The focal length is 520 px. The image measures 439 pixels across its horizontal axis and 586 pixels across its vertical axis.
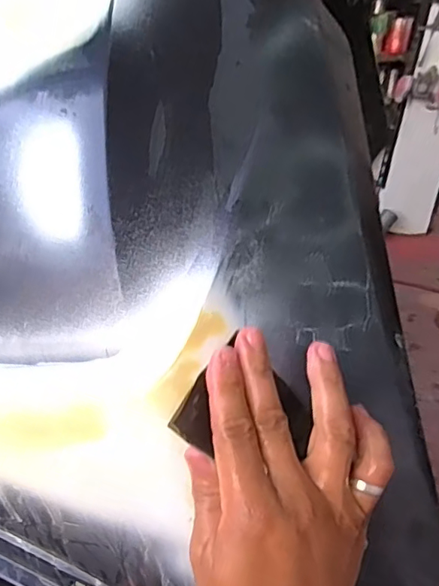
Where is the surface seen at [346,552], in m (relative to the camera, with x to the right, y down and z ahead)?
(0.070, 0.141, 0.275)

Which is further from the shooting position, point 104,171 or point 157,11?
point 157,11

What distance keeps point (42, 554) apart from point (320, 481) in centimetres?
22.6

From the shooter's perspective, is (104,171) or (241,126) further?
(241,126)

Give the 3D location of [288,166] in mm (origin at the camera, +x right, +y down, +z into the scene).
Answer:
(36, -69, 347)

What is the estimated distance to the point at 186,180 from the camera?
32.2 cm

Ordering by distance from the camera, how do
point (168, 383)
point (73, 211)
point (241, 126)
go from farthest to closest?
point (241, 126) → point (73, 211) → point (168, 383)

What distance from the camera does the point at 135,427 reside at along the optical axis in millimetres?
278

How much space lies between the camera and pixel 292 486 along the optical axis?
0.866 feet

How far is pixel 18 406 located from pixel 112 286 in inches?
3.76

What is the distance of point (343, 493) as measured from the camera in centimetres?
27.8

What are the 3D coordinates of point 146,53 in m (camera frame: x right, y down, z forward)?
(-0.047, -0.135, 0.348)

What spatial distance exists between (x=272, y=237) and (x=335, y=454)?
12.9cm

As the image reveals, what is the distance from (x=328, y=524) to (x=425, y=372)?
1635mm

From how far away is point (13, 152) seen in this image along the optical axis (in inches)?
13.29

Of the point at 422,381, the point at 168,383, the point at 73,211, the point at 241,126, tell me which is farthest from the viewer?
the point at 422,381

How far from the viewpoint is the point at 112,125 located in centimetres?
32.3

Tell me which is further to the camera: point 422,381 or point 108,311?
point 422,381

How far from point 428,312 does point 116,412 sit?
6.732ft

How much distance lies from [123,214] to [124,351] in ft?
0.249

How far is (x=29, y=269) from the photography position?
0.320m

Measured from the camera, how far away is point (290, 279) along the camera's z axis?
325mm

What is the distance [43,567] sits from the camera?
362 mm
